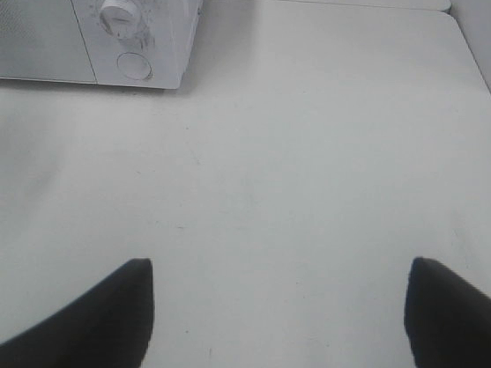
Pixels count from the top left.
Measured across, the round button at (134, 65) comes to 3.5 cm.
The distance from the camera to the round button at (134, 65) comes out to 48.1 cm.
Between the microwave at (116, 33) and the round button at (134, 65), the distance is 5.1 cm.
